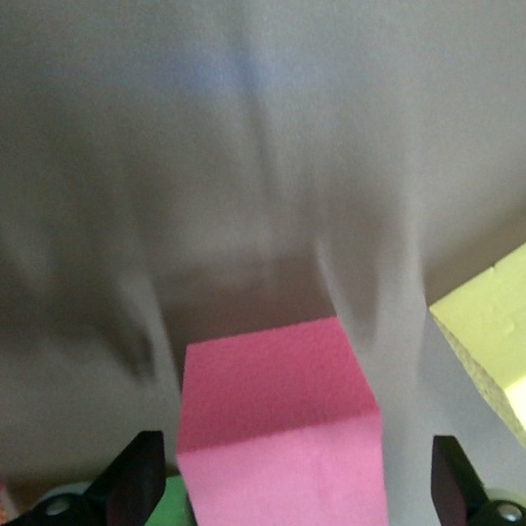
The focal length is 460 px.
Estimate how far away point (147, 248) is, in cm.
15.7
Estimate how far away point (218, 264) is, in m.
0.164
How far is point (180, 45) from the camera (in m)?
0.135
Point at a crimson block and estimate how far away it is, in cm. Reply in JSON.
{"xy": [277, 433], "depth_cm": 12.8}
